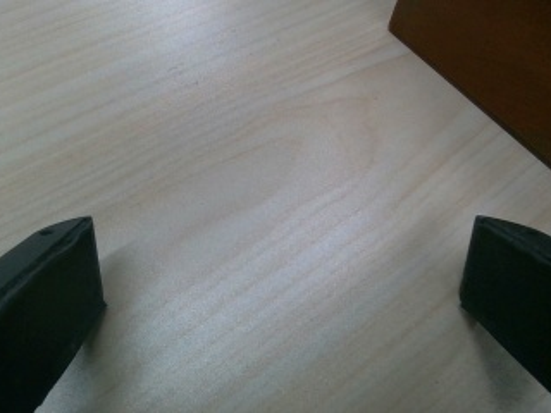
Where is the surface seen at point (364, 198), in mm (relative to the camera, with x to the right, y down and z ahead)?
(29, -3, 125)

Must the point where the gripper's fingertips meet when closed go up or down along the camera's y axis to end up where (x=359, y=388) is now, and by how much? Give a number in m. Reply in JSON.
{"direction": "down", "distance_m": 0.040}

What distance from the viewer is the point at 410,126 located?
139 millimetres

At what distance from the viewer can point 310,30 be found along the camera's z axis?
0.512ft

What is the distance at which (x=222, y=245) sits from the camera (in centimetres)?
11.3

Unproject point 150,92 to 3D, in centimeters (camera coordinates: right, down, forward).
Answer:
(-4.6, -4.2, 13.4)

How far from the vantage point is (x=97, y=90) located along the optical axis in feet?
0.42

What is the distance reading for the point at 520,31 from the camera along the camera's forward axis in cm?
12.3

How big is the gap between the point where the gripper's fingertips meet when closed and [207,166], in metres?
0.03

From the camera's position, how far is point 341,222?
0.394ft

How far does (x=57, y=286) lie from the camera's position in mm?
66

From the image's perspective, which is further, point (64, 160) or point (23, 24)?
point (23, 24)

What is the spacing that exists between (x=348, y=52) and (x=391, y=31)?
2.2 cm

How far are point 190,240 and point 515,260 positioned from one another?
0.268 feet

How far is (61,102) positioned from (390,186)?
0.384 feet

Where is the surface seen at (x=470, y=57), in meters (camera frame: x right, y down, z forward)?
(0.069, -0.053, 0.138)

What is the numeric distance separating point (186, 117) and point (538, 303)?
111mm

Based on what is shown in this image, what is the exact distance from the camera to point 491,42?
13.0cm

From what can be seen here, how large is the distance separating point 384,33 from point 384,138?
5.4 cm

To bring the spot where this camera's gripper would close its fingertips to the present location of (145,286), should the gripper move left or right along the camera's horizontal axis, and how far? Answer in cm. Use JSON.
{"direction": "left", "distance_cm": 3.7}

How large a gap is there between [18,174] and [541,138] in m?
0.17

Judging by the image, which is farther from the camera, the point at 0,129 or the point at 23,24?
the point at 23,24

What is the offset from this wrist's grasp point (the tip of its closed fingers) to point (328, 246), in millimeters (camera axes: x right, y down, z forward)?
(16, 5, 2)

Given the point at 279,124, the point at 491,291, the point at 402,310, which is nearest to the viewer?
the point at 491,291

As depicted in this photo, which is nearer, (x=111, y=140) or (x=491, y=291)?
(x=491, y=291)

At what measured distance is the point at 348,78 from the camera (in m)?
0.15

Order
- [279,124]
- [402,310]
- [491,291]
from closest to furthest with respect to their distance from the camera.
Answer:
1. [491,291]
2. [402,310]
3. [279,124]
